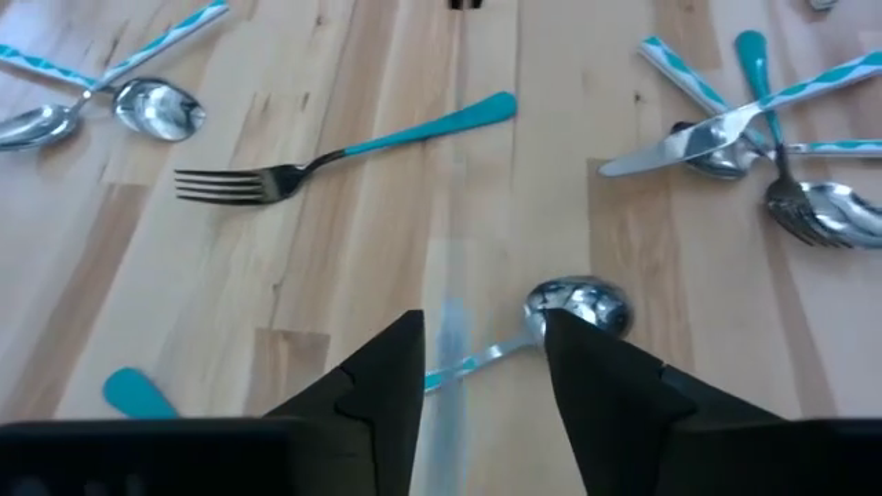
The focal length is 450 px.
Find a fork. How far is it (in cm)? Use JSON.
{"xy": [262, 186], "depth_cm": 26.6}
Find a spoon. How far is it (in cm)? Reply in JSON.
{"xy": [583, 295], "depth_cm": 21.8}
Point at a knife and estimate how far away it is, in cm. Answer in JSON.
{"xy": [711, 135], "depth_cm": 24.2}
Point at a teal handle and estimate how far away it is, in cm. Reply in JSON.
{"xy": [494, 109], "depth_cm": 28.1}
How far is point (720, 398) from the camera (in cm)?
6.3
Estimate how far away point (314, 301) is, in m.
0.24
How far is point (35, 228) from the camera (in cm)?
26.8
